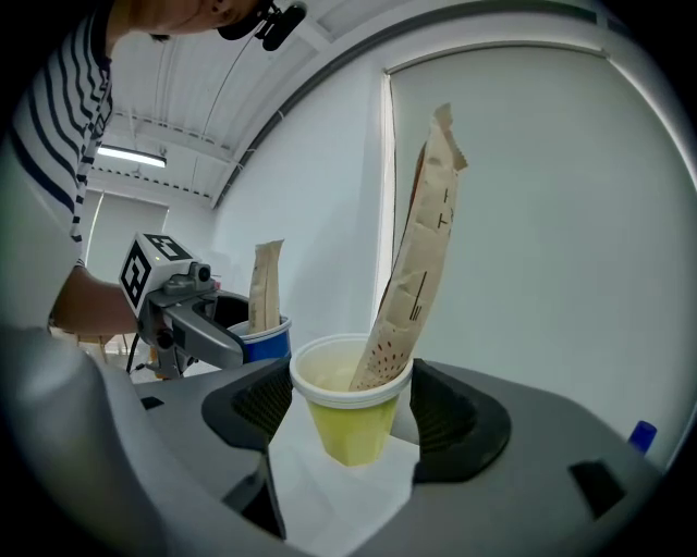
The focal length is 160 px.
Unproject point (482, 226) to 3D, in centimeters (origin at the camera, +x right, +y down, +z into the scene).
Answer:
(35.6, -13.3, 36.0)

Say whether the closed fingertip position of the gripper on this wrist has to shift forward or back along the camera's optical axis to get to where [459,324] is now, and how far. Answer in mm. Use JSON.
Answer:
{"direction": "forward", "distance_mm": 259}

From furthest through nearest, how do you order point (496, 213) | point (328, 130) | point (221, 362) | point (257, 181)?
point (257, 181) > point (328, 130) > point (496, 213) > point (221, 362)

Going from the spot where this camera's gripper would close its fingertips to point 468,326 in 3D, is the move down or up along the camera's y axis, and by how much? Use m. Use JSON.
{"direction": "down", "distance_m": 0.074}

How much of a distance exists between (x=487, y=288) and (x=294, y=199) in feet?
2.43

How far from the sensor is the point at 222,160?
1.51 m

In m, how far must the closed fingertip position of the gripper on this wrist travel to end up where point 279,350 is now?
0.07

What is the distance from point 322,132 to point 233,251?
1051 millimetres

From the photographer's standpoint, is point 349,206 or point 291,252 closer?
point 349,206

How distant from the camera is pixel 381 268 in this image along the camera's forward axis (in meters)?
0.48

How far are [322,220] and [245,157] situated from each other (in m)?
2.13

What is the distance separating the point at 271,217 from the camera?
29.70 inches

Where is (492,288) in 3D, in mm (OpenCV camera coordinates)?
(353, 31, 332)

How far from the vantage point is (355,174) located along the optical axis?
0.44 meters

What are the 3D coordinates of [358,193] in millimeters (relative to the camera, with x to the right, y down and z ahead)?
(24, -229, 421)

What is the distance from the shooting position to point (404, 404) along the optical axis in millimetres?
388

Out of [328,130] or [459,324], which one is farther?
[328,130]

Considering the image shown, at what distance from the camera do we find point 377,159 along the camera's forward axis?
1.593 ft

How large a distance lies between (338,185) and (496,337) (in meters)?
0.61

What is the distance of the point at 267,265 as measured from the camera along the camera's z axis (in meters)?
0.20

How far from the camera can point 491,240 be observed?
13.57 inches

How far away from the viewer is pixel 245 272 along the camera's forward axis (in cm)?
86.1

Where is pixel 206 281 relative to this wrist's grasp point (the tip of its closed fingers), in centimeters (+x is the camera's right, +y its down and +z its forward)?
(-16.9, -4.7, 5.7)

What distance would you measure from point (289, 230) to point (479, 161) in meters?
0.71

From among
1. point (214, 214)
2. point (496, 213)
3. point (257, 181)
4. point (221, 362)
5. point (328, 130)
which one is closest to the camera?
point (221, 362)

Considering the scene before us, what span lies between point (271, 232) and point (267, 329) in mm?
680

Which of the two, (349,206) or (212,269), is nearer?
(349,206)
